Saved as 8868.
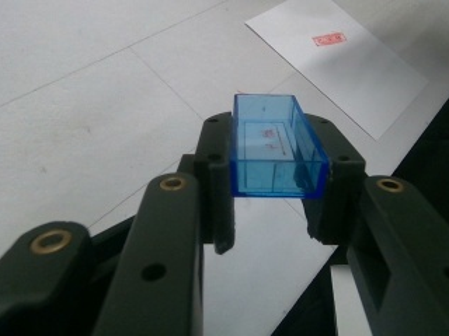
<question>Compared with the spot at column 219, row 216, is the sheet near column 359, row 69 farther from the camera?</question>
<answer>yes</answer>
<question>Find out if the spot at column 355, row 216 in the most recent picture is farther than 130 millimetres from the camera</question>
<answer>no</answer>
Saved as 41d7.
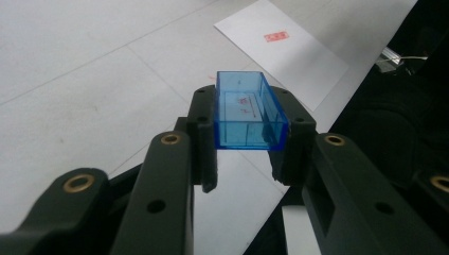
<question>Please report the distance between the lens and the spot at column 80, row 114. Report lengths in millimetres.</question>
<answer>178 millimetres</answer>
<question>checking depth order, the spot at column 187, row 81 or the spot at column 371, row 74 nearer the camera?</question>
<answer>the spot at column 187, row 81</answer>
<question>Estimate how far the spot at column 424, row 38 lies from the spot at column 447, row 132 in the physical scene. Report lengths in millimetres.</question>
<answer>772 millimetres</answer>
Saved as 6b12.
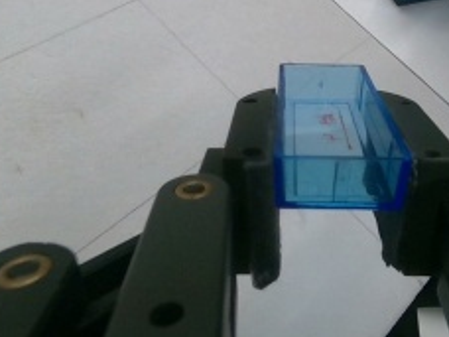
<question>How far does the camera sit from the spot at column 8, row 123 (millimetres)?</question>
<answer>193 millimetres</answer>
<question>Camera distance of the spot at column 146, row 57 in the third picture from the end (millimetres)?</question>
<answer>222 millimetres</answer>
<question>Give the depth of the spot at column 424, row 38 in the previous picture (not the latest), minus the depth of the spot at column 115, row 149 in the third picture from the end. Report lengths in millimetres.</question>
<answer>648 millimetres</answer>
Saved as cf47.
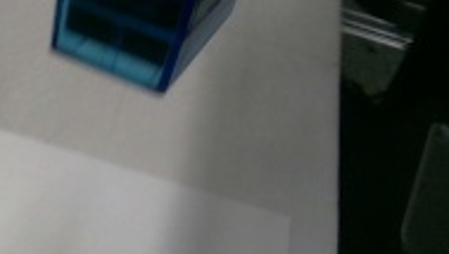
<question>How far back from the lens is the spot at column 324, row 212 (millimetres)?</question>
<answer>244 millimetres</answer>
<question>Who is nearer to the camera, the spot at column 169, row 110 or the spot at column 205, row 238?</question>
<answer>the spot at column 205, row 238</answer>
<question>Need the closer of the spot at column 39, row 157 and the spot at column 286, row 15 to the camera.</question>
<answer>the spot at column 39, row 157</answer>
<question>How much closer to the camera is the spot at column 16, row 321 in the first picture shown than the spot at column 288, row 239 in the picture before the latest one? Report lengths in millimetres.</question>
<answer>137 millimetres</answer>
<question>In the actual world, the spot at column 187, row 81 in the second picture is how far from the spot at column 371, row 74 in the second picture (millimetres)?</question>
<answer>272 millimetres</answer>
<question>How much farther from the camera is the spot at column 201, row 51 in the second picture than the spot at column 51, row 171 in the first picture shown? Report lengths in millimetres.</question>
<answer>66 millimetres</answer>
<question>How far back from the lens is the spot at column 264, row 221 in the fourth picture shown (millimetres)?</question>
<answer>230 millimetres</answer>
